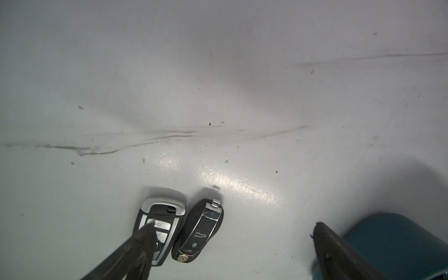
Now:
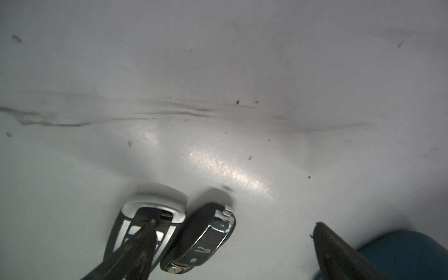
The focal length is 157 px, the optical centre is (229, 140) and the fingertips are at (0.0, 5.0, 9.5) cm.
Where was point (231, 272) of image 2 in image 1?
[233, 264]
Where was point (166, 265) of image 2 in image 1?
[176, 253]
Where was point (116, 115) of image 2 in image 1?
[134, 143]
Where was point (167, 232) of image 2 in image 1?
[173, 223]
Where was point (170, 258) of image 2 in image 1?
[178, 247]
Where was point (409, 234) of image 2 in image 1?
[386, 215]
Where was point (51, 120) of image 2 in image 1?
[97, 151]
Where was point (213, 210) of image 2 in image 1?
[205, 203]
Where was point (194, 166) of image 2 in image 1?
[188, 172]
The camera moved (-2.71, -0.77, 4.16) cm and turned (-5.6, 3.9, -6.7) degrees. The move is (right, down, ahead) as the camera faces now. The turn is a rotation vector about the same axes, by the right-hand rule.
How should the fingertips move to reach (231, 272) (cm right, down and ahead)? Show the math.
Match in image 1: (233, 264)
Lens distortion: small
With the camera's turn undone = (233, 264) rotated by (5.6, -3.9, 6.7) degrees = (210, 240)
Shift in y = 240 − 272 = -32 px
Pixels from centre = 240 − 140 = 100 px
Depth = (focal length × move down − pixels from centre × move ahead) / shift = (157 × (-0.77) − 100 × 4.16) / (-32) = (-120.89 − 416) / (-32) = -536.89 / (-32) = 16.8 cm
Right of the camera ≈ 0.2 cm
Down from the camera ≈ 13.3 cm
Offset = (right, down, depth) − fingertips = (0.2, 13.3, 16.8) − (0.0, 5.0, 9.5) = (0.2, 8.3, 7.3) cm
Would closing now pinch that exact spot? no
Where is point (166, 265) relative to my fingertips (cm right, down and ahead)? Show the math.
Match in image 1: (176, 253)
Lens distortion: small
With the camera's turn undone = (176, 253) rotated by (5.6, -3.9, 6.7) degrees = (156, 227)
Shift in y = 227 − 265 = -38 px
Pixels from centre = 227 − 140 = 87 px
Depth = (focal length × move down − pixels from centre × move ahead) / shift = (157 × (-0.77) − 87 × 4.16) / (-38) = (-120.89 − 361.92) / (-38) = -482.81 / (-38) = 12.7 cm
Right of the camera ≈ -5.1 cm
Down from the camera ≈ 9.5 cm
Offset = (right, down, depth) − fingertips = (-5.1, 9.5, 12.7) − (0.0, 5.0, 9.5) = (-5.1, 4.5, 3.2) cm
Would closing now pinch that exact spot? no
